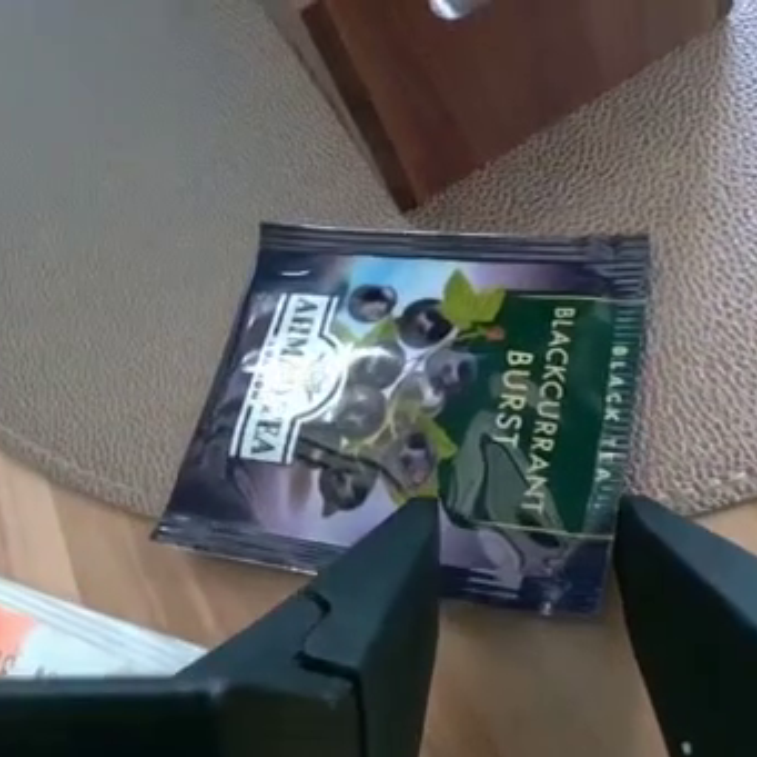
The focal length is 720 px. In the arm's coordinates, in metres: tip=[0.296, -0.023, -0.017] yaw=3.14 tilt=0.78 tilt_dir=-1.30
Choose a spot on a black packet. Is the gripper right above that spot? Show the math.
Black packet: at (414, 411)
Going straight down, the gripper lands at: (543, 523)
Gap right in the picture ~ -0.020 m
Gap up in the picture ~ 0.019 m
Picture right, in the arm's axes = (cos(yaw), sin(yaw)) = (cos(3.14), sin(3.14)) = (-1.000, 0.002)
Picture up, in the arm's axes = (-sin(yaw), cos(yaw)) = (-0.002, -1.000)
Move = gap right * picture right + gap up * picture up = -0.020 * (-1.000, 0.002) + 0.019 * (-0.002, -1.000) = (0.020, -0.019) m
New position = tip + move = (0.296, -0.023) + (0.020, -0.019) = (0.316, -0.042) m
Distance to move = sqrt(0.020**2 + (-0.019)**2) = 0.028 m
Lined up (within 0.02 m)? 0.028 >= 0.02, so no
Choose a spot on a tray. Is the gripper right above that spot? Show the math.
Tray: at (482, 65)
Going straight down, the gripper lands at: (543, 523)
Gap right in the picture ~ -0.003 m
Gap up in the picture ~ 0.074 m
Picture right, in the arm's axes = (cos(yaw), sin(yaw)) = (cos(3.14), sin(3.14)) = (-1.000, 0.002)
Picture up, in the arm's axes = (-sin(yaw), cos(yaw)) = (-0.002, -1.000)
Move = gap right * picture right + gap up * picture up = -0.003 * (-1.000, 0.002) + 0.074 * (-0.002, -1.000) = (0.003, -0.074) m
New position = tip + move = (0.296, -0.023) + (0.003, -0.074) = (0.299, -0.097) m
Distance to move = sqrt(0.003**2 + (-0.074)**2) = 0.074 m
Lined up (within 0.02 m)? 0.074 >= 0.02, so no
